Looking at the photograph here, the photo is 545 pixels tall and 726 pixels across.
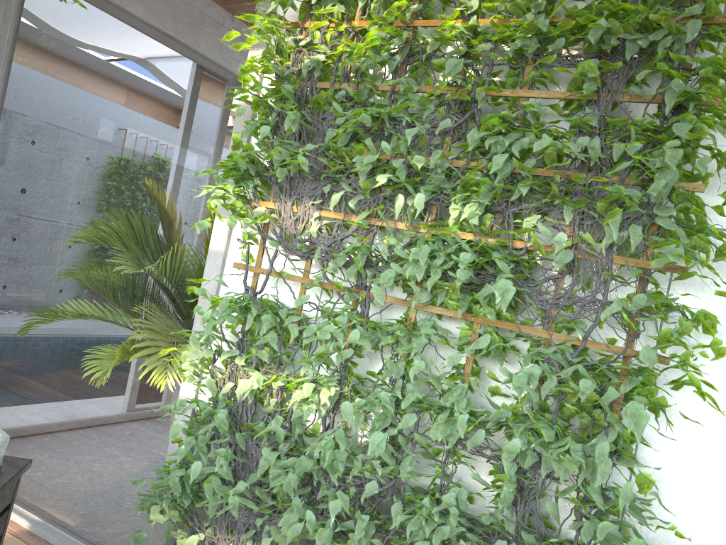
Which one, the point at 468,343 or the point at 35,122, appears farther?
the point at 35,122

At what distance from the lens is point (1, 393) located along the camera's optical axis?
298 centimetres

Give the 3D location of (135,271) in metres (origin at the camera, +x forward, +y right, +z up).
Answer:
(2.64, -0.95, 0.00)

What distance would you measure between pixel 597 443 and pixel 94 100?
8.31ft

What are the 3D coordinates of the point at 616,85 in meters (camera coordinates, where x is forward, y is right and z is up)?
(1.79, 0.72, 0.53)

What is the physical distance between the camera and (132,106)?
274 centimetres

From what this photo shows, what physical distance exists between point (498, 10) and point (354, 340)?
1.05m

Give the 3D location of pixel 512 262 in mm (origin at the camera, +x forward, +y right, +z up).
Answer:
(1726, 410, 26)

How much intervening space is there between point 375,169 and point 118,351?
4.74ft

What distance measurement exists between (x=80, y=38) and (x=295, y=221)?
1.68m

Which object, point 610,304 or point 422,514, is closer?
point 610,304

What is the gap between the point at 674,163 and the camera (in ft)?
4.88

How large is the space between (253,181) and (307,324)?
0.54 metres

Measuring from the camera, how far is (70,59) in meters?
2.97

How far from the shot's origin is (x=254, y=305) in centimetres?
205

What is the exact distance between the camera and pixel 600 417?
1.60 m

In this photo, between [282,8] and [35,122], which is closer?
[282,8]

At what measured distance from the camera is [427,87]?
1.91 metres

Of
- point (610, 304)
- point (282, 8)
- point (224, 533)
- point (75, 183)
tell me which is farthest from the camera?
point (75, 183)

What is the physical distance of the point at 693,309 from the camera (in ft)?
5.41

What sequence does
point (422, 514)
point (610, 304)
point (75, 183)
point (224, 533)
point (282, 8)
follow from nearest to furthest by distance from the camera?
point (610, 304) → point (422, 514) → point (224, 533) → point (282, 8) → point (75, 183)

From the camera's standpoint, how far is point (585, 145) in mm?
1652

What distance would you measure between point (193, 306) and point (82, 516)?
3.43 ft
